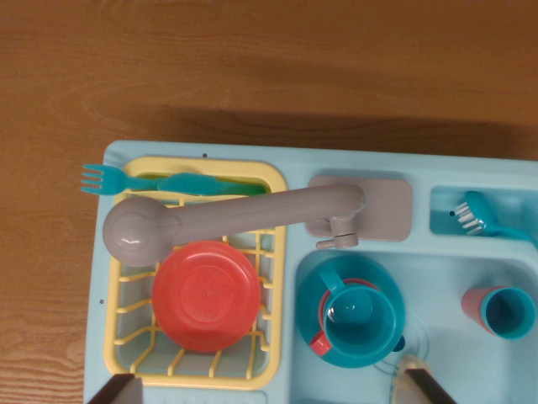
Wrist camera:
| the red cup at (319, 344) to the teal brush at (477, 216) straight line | 0.168 meters |
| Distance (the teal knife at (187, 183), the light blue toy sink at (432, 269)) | 0.240 meters |
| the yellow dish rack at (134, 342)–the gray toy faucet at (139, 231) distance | 0.242 meters |
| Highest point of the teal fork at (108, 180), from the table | 0.127 meters |
